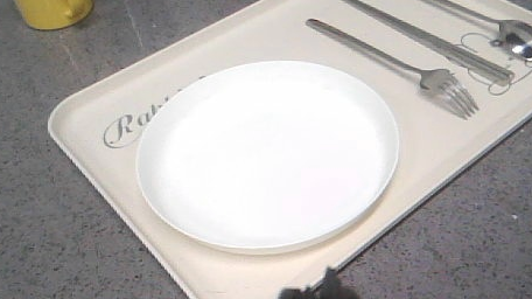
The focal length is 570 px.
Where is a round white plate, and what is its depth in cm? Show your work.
Position in the image: (266, 157)
Endpoints: (138, 157), (397, 157)
Size in pixels = 397 - 138 = 259 px
Physical size ≈ 18.0 cm
Depth = focal length · physical size / size in pixels = 570 · 18.0 / 259 = 39.6 cm
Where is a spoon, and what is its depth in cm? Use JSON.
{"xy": [520, 40], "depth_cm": 48.3}
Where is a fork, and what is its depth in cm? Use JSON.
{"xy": [438, 81], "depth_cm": 45.8}
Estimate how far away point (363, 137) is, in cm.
41.7
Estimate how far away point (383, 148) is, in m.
0.40
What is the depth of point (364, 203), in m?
0.37
